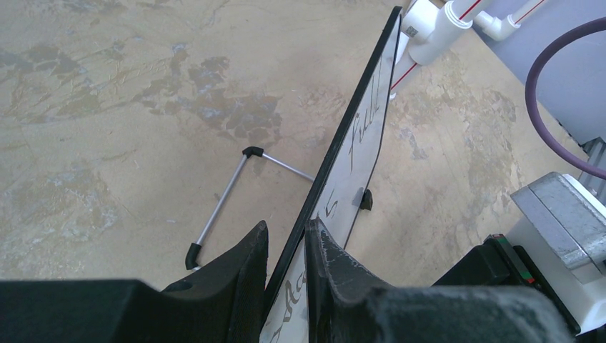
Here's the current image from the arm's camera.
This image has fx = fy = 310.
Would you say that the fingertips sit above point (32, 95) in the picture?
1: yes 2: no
2
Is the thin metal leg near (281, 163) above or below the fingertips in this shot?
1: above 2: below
1
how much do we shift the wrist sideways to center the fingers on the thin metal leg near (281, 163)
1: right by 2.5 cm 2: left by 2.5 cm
2
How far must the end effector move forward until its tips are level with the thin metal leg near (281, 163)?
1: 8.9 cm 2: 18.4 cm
2
